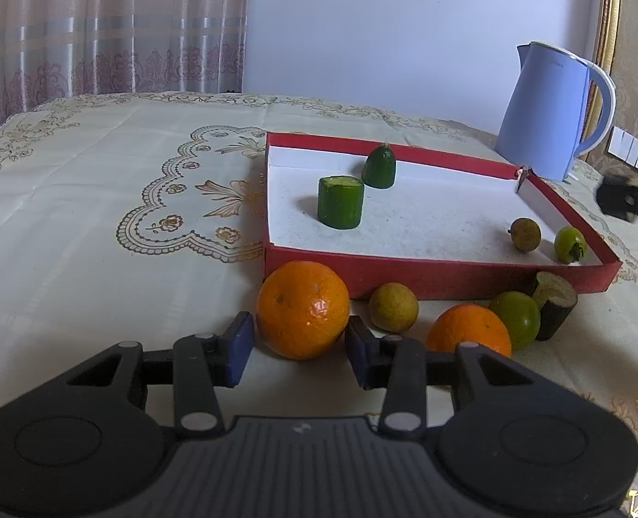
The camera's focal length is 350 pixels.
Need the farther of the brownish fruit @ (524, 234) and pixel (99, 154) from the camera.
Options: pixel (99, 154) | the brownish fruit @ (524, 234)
pixel (99, 154)
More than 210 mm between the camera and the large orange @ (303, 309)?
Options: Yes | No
No
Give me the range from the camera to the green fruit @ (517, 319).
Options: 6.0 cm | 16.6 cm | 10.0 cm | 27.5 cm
16.6 cm
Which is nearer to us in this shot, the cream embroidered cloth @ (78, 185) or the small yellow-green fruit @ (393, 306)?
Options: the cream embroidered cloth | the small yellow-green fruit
the small yellow-green fruit
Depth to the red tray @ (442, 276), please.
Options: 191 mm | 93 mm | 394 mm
191 mm
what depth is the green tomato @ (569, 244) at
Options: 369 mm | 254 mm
254 mm
